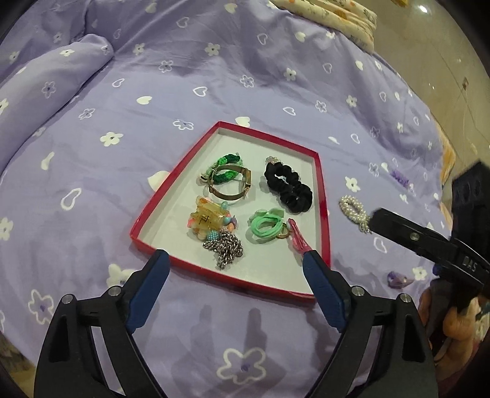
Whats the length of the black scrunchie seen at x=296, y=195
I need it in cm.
I'd guess 9.1 cm.
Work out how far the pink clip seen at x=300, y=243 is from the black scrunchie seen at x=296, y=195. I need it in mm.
They're about 89 mm apart.
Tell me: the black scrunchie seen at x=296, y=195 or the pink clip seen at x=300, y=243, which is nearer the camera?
Going with the pink clip.
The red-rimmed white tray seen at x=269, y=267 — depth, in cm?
Approximately 19.9 cm.
